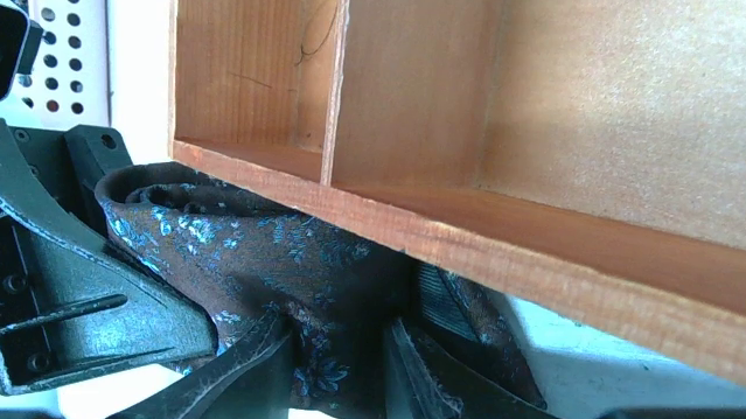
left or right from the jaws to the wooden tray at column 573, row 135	right
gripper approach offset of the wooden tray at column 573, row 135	0.005 metres
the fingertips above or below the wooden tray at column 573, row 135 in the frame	below
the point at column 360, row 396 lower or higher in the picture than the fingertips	lower
